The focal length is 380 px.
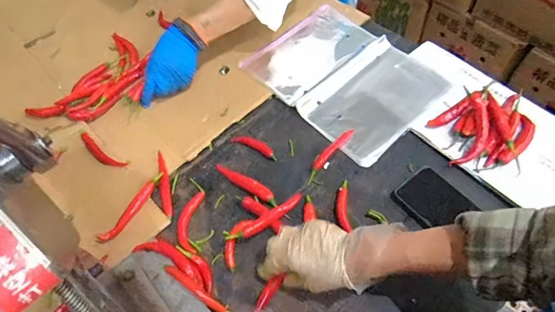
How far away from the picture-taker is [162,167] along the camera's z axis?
63.1 centimetres

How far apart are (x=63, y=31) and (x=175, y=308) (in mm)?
648

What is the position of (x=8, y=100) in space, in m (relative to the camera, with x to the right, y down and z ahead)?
(-0.497, -0.102, 0.707)

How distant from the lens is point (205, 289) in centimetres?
51.4

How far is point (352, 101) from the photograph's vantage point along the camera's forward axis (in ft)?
2.248

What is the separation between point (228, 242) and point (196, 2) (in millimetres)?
560

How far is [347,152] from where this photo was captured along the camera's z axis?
634mm

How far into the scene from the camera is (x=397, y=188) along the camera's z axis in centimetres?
58.2

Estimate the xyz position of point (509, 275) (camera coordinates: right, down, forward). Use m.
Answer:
(0.223, 0.115, 0.369)

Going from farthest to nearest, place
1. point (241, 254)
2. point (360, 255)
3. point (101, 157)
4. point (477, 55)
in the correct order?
point (477, 55) > point (101, 157) > point (241, 254) > point (360, 255)

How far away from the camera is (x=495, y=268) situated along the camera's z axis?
37.4 cm

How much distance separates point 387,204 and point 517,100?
0.960ft

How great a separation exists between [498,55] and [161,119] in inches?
44.90

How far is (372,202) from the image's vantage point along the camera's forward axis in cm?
57.8

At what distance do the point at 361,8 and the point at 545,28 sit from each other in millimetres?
719

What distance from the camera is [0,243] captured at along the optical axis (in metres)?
0.278

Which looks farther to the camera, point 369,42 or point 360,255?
point 369,42

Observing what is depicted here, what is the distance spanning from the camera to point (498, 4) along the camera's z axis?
3.910 feet

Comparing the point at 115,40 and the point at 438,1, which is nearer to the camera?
the point at 115,40

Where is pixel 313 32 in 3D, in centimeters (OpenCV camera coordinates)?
(7.6, -25.8, 79.8)

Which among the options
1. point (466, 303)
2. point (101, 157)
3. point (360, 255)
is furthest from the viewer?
point (101, 157)

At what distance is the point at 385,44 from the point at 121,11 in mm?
574

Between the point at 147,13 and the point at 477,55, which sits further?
the point at 477,55
